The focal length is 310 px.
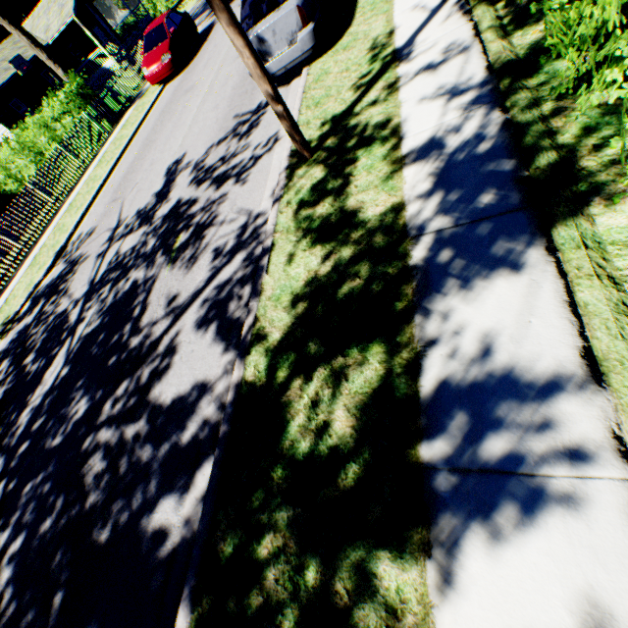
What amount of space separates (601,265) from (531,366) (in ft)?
3.24

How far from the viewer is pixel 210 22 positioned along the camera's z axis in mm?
17609

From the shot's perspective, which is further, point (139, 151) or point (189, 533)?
point (139, 151)

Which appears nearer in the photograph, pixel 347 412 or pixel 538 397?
pixel 538 397

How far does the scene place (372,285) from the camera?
332cm

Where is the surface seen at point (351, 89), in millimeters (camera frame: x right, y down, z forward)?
(672, -3989, 5586)

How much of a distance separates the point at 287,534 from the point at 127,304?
210 inches

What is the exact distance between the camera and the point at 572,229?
2590 mm

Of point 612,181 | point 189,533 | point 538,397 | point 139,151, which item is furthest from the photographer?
point 139,151

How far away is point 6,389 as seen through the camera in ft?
23.0

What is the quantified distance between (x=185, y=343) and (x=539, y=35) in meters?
6.27

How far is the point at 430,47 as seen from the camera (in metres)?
4.99

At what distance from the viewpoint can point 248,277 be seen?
15.3 feet

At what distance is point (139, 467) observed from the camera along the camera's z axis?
3873mm

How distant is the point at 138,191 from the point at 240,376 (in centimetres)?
823

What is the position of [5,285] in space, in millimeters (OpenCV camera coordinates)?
(-11164, -1047, 11359)

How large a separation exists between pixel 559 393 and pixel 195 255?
18.0 feet

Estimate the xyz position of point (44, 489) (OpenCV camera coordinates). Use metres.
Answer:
(-3.94, 2.56, 4.59)

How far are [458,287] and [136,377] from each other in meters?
4.63

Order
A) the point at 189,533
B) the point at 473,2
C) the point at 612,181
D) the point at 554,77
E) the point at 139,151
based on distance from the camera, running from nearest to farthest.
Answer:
the point at 612,181
the point at 189,533
the point at 554,77
the point at 473,2
the point at 139,151

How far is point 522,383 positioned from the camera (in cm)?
226

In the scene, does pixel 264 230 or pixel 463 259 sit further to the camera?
pixel 264 230

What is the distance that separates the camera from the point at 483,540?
1968mm
